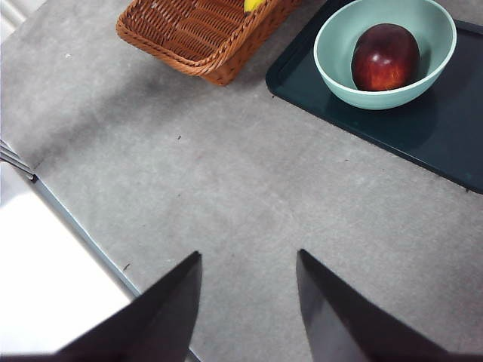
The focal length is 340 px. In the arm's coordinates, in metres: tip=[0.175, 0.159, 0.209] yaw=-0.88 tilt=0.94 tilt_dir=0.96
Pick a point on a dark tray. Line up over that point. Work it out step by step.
Dark tray: at (435, 131)
Where the gripper would land: (325, 325)
Offset right in the image ≈ 0.118 m
Offset up in the image ≈ 0.162 m
Image right, in the arm's axes = (cos(yaw), sin(yaw)) = (cos(-0.88), sin(-0.88)) = (0.637, -0.771)
Image up, in the arm's axes = (-sin(yaw), cos(yaw)) = (0.771, 0.637)
Move = offset right × image right + offset up × image up = 0.118 × (0.637, -0.771) + 0.162 × (0.771, 0.637) = (0.200, 0.012) m
New position = tip + move = (0.175, 0.159) + (0.200, 0.012) = (0.375, 0.171) m
Length of the move = √(0.200² + 0.012²) = 0.200 m
Lined up before moving (within 0.02 m)? 0.200 ≥ 0.02, so no
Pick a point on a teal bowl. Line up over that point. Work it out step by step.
Teal bowl: at (425, 18)
Where the gripper would land: (325, 325)
Offset right in the image ≈ 0.126 m
Offset up in the image ≈ 0.253 m
Image right, in the arm's axes = (cos(yaw), sin(yaw)) = (cos(-0.88), sin(-0.88)) = (0.637, -0.771)
Image up, in the arm's axes = (-sin(yaw), cos(yaw)) = (0.771, 0.637)
Move = offset right × image right + offset up × image up = 0.126 × (0.637, -0.771) + 0.253 × (0.771, 0.637) = (0.275, 0.064) m
New position = tip + move = (0.175, 0.159) + (0.275, 0.064) = (0.450, 0.223) m
Length of the move = √(0.275² + 0.064²) = 0.282 m
Lined up before moving (within 0.02 m)? 0.282 ≥ 0.02, so no
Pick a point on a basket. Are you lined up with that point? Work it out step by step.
Basket: at (204, 38)
Where the gripper would land: (325, 325)
Offset right in the image ≈ -0.120 m
Offset up in the image ≈ 0.361 m
Image right, in the arm's axes = (cos(yaw), sin(yaw)) = (cos(-0.88), sin(-0.88)) = (0.637, -0.771)
Image up, in the arm's axes = (-sin(yaw), cos(yaw)) = (0.771, 0.637)
Move = offset right × image right + offset up × image up = -0.120 × (0.637, -0.771) + 0.361 × (0.771, 0.637) = (0.202, 0.322) m
New position = tip + move = (0.175, 0.159) + (0.202, 0.322) = (0.377, 0.481) m
Length of the move = √(0.202² + 0.322²) = 0.380 m
Lined up (within 0.02 m)? 0.380 ≥ 0.02, so no
